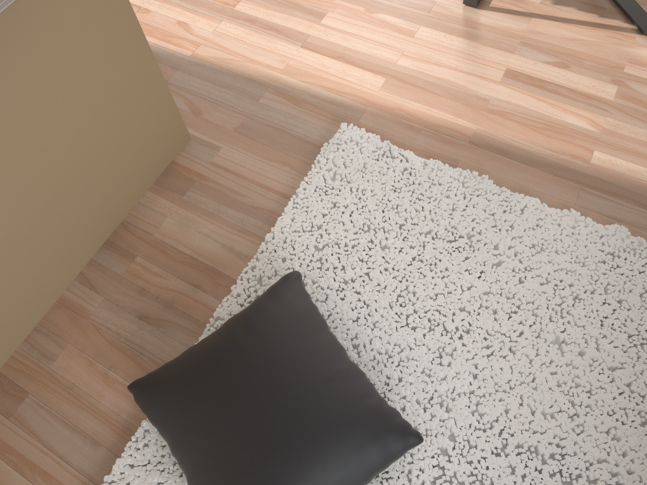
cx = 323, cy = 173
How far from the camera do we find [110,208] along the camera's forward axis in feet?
6.29

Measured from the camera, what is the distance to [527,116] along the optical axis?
6.96 feet

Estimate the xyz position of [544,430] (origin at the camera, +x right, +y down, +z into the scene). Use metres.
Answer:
(0.60, 0.69, 1.50)

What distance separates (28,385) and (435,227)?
1367mm

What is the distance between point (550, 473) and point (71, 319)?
1488 mm

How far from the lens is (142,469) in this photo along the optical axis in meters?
1.52

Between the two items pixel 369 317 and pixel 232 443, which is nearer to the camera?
pixel 232 443

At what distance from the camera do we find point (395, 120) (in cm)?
216

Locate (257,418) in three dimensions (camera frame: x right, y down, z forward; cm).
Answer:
(-17, 62, 140)

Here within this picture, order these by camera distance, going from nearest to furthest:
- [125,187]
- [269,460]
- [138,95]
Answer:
[269,460] → [138,95] → [125,187]

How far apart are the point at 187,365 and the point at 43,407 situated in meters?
0.52

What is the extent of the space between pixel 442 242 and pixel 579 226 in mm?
454

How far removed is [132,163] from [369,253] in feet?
2.87

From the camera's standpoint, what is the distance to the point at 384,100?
2.22 metres

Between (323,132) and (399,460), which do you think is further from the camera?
(323,132)

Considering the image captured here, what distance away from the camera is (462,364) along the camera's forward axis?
1.61 metres

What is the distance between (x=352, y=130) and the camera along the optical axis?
82.9 inches

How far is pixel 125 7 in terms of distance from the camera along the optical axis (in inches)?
64.1

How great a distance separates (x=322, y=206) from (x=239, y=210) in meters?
0.30

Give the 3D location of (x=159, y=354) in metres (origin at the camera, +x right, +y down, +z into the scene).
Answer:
(-0.51, 0.56, 1.72)

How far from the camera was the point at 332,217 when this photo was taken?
190 centimetres

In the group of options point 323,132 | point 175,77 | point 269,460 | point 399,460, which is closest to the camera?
point 269,460

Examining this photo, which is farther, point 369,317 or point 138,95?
point 138,95
